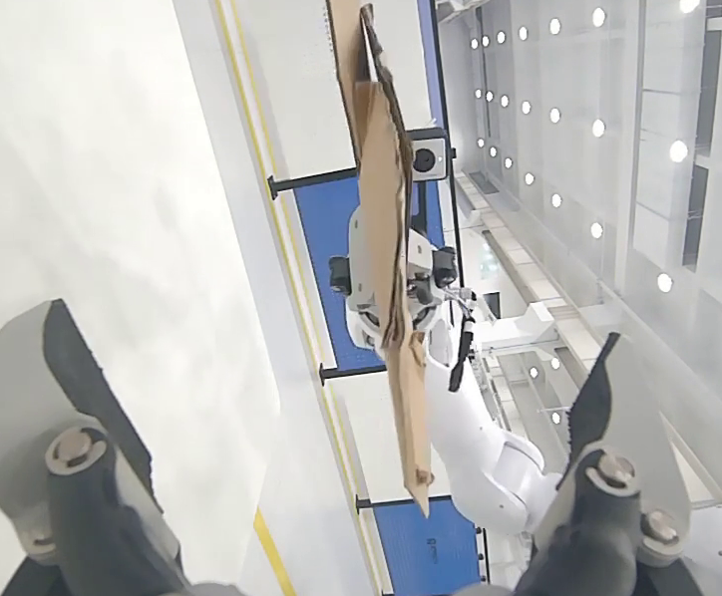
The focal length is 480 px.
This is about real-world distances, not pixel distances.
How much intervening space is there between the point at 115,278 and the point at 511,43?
25.147 feet

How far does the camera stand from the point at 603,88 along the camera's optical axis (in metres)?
5.67

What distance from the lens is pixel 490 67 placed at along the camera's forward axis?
271.69 inches

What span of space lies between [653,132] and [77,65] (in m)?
6.01

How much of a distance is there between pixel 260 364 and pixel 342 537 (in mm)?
3383

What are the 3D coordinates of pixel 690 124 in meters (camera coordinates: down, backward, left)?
(-1.708, -4.646, -3.232)

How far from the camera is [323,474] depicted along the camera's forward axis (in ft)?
10.73

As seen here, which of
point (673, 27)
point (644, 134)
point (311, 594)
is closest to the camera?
point (311, 594)

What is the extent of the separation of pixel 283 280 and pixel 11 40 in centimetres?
290.9

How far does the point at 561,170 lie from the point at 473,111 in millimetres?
1585

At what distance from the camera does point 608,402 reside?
100 mm

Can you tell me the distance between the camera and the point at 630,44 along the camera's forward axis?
514.1 cm

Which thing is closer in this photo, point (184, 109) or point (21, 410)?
point (21, 410)

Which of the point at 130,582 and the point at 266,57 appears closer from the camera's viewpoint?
the point at 130,582

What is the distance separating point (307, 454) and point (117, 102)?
2854 millimetres

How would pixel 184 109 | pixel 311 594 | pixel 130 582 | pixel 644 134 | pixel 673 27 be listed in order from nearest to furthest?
pixel 130 582
pixel 184 109
pixel 311 594
pixel 673 27
pixel 644 134

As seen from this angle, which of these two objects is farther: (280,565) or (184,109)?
(280,565)

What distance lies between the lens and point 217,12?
8.534 feet

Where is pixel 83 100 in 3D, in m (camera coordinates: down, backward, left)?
(-0.138, -0.327, 0.194)

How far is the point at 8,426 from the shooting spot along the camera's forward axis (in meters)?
0.08

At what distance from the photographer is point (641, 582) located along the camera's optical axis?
7.4 cm

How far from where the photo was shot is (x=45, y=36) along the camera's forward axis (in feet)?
0.96

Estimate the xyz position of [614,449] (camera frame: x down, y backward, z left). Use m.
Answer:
(0.029, -0.090, -0.049)
